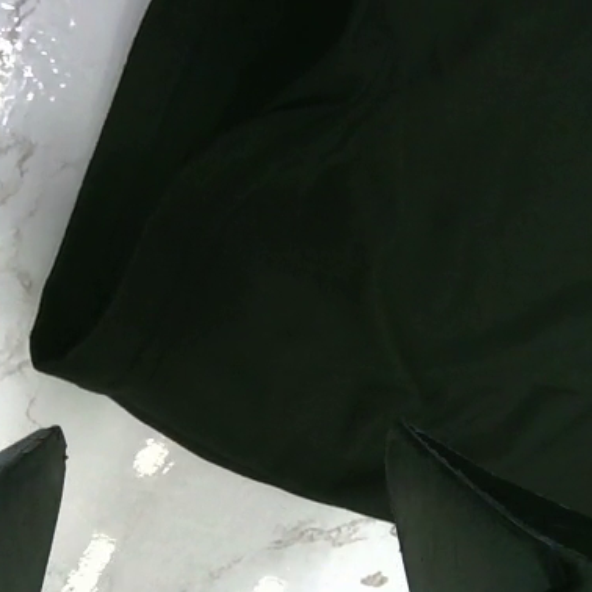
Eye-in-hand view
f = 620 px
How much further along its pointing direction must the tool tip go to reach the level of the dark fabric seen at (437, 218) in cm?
6.5 cm.
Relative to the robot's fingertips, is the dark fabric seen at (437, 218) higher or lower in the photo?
Higher.
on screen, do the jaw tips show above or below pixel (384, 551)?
Above.
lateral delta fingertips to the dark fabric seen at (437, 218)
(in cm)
Right by 6.2 cm.
